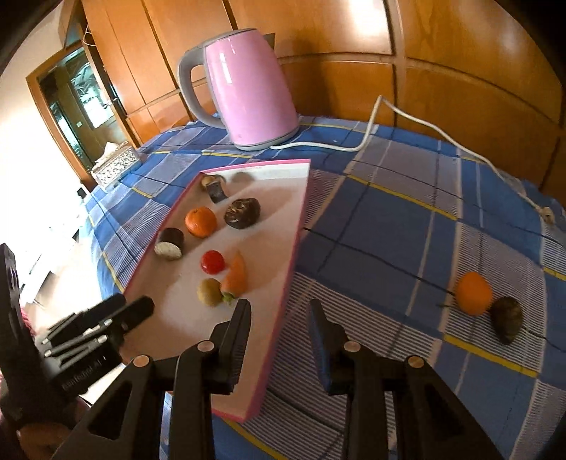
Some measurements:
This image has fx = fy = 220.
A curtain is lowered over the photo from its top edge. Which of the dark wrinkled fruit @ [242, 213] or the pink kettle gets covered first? the pink kettle
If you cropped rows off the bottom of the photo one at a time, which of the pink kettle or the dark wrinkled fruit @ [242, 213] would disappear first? the dark wrinkled fruit
